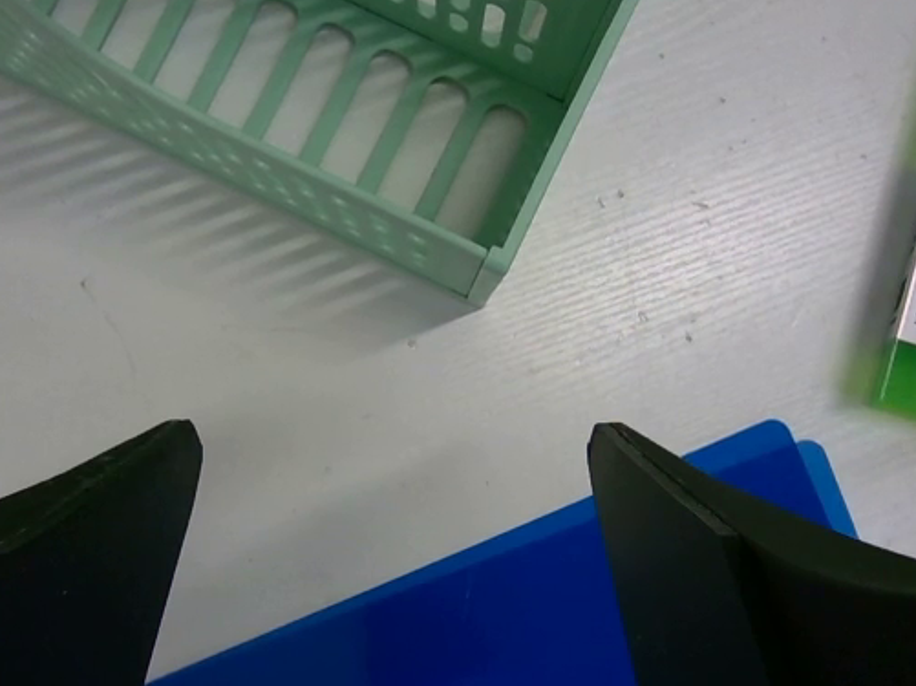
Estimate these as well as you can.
Counting only the direction the gripper points, the green rack located at (494, 2) is ahead of the jaw tips by 137 millimeters.
The distance from the camera to the blue folder is 252 millimeters.
The lateral move that lines the hand up with the blue folder is 26 millimeters to the right.
Measured left/right from the fingertips, the green rack located at (494, 2) sits 29 millimeters to the right.
